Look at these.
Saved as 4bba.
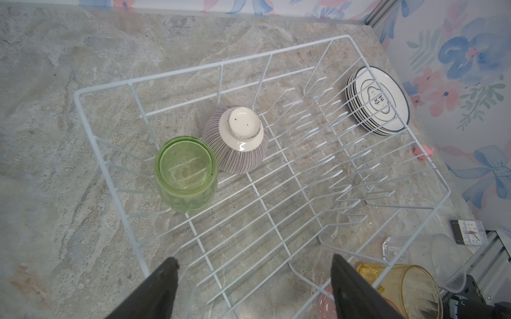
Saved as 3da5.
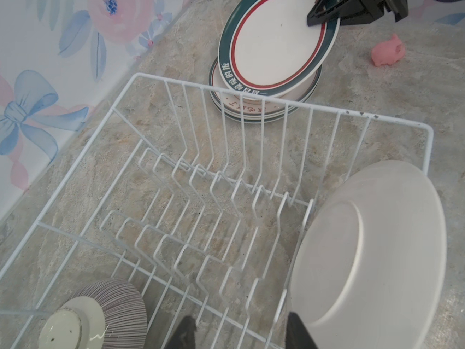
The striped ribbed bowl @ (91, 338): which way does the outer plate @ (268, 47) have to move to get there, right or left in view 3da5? Left
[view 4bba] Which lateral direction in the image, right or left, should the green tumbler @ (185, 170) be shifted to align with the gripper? Right
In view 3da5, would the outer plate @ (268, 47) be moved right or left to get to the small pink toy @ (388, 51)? Right
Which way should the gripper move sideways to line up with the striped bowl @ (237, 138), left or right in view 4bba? Left
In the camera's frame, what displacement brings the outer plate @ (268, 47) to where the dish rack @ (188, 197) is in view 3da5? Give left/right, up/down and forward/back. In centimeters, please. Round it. Left 12cm; down 21cm; forward 0cm
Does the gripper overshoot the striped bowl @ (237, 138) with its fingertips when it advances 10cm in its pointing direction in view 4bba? No
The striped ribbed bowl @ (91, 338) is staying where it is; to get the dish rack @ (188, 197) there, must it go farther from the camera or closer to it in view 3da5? Closer
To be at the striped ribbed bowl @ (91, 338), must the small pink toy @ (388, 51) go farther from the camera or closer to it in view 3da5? Closer
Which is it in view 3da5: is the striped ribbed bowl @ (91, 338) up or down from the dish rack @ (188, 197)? Down
